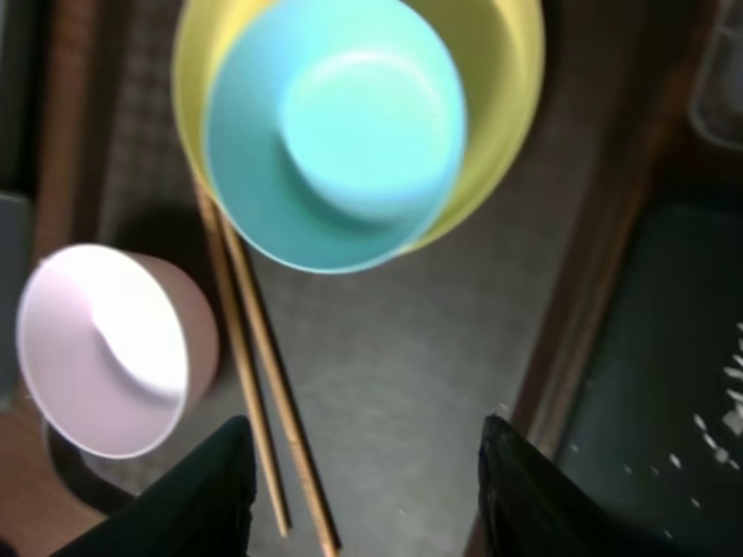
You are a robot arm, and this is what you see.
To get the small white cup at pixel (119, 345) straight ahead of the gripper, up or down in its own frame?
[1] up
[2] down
2
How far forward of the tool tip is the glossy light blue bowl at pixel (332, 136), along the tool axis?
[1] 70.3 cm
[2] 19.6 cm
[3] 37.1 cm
2
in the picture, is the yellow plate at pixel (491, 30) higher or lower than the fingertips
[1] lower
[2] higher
2
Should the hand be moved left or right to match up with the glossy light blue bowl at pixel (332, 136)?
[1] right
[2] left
2
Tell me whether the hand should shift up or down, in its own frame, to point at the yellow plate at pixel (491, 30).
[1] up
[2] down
1
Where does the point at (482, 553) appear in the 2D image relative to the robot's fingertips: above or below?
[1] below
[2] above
1
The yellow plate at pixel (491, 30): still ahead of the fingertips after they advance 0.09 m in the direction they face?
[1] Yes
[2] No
1
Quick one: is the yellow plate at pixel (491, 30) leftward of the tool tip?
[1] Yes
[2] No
2
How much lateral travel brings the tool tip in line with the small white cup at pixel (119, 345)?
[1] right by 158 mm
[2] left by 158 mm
2
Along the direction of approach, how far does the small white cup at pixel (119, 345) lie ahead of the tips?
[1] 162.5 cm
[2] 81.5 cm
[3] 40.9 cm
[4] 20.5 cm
4
